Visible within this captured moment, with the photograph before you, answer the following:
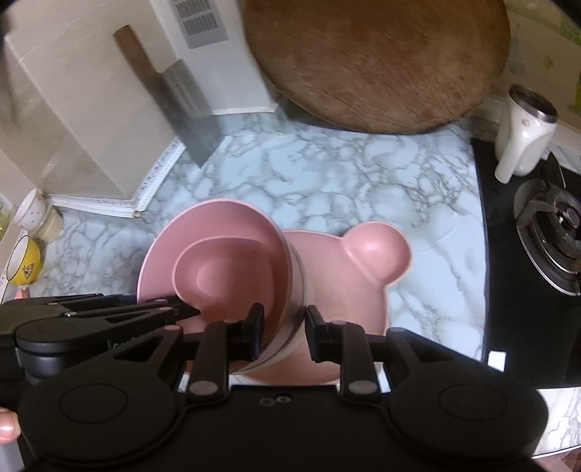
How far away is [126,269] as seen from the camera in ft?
1.320

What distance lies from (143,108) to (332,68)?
0.295m

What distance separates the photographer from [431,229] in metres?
0.321

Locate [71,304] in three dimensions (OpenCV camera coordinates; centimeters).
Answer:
(-13.7, 3.7, 13.2)

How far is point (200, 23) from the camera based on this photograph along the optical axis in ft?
0.996

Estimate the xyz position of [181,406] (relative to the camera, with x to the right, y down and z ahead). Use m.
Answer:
(-0.023, 0.036, 0.050)

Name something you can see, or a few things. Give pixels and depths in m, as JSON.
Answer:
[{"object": "marble counter", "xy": [344, 181], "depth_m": 0.390}, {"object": "pink bear-shaped plate", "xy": [362, 268], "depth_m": 0.274}]

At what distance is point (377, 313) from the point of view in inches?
9.48

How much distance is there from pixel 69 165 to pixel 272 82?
1.179 ft

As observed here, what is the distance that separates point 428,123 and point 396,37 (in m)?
0.164

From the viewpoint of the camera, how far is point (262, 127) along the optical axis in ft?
1.556

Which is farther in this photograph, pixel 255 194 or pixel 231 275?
pixel 255 194

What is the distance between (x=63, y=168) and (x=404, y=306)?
56.9cm

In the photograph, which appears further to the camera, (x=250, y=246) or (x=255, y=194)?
(x=255, y=194)

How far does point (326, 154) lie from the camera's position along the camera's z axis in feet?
1.399

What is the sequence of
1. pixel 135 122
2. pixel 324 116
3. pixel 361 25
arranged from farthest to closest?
pixel 324 116 → pixel 135 122 → pixel 361 25

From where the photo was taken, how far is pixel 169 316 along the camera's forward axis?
131 mm

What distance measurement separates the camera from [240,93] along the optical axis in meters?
0.426
